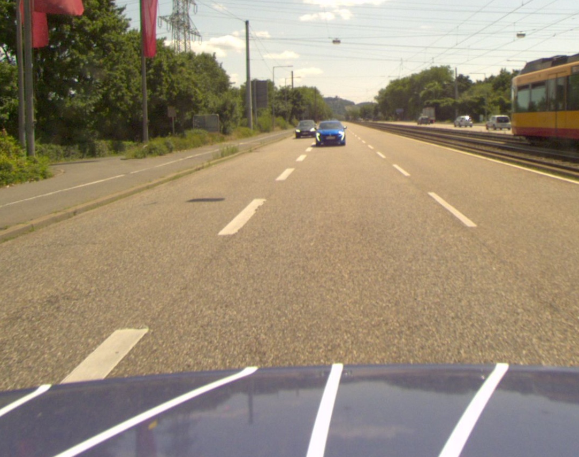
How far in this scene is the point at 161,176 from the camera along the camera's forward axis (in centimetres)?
1492

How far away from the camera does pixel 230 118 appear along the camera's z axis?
3722 cm

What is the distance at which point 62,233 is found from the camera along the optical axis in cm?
834

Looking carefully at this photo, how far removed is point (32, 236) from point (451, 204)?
6867mm

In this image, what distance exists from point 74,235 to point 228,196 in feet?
11.7

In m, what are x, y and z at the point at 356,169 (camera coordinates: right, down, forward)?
(2.14, -1.85, 15.01)

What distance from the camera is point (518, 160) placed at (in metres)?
15.8

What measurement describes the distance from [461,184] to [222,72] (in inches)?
2018

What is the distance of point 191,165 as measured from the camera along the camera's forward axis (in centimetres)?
1809

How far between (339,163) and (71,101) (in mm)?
13595

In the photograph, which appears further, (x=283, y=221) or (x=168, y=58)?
(x=168, y=58)

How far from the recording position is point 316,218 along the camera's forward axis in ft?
27.1

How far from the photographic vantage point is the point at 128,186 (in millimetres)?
12911

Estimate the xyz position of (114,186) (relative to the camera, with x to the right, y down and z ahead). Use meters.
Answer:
(-4.38, -1.17, 13.03)

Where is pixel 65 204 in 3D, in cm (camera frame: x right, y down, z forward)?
(-445, -57, 1047)

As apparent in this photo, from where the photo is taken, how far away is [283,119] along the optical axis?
7195 cm

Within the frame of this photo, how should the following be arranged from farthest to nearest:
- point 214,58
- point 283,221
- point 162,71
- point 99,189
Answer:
point 214,58, point 162,71, point 99,189, point 283,221

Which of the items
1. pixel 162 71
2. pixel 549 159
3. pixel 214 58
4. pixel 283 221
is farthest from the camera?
pixel 214 58

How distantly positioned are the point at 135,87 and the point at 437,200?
24749 millimetres

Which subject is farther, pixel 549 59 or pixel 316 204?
pixel 549 59

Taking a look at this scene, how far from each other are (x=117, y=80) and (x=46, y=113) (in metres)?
4.97

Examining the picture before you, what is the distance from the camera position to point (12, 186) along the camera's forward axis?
1316cm

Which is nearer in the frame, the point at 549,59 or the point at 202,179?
the point at 202,179
